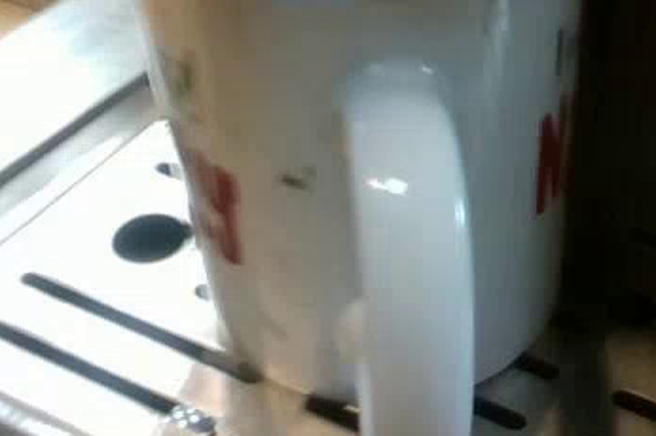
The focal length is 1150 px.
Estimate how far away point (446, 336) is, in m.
0.17
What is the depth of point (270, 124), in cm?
19.1
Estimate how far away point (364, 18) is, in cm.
17.5
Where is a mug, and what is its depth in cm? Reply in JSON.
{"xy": [355, 95], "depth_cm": 18.0}
